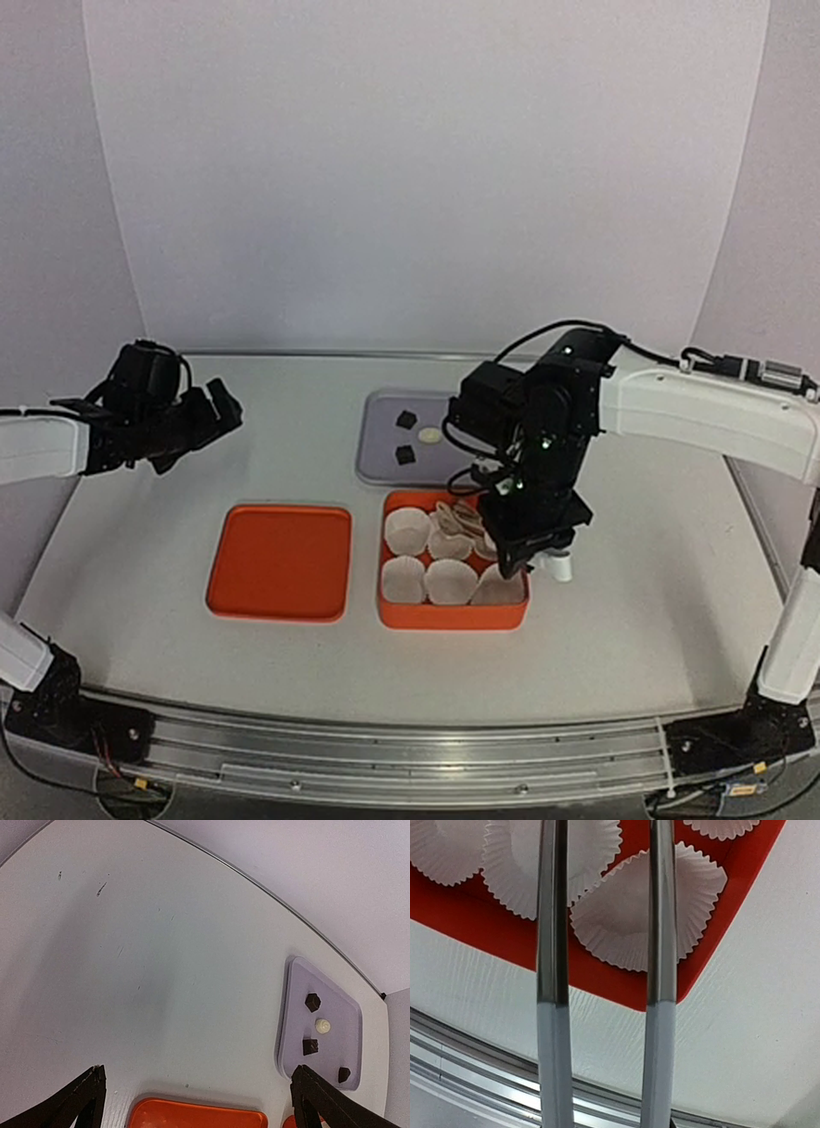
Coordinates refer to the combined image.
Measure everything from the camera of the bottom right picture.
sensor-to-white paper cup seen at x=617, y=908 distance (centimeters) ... 18
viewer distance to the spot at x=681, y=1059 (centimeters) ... 25
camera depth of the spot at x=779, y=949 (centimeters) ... 20
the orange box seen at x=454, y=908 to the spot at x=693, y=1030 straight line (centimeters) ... 19
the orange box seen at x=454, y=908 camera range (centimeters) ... 17
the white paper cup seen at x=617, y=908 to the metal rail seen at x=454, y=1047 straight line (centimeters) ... 19
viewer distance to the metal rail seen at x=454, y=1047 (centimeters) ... 26
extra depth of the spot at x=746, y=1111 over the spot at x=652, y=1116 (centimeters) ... 23
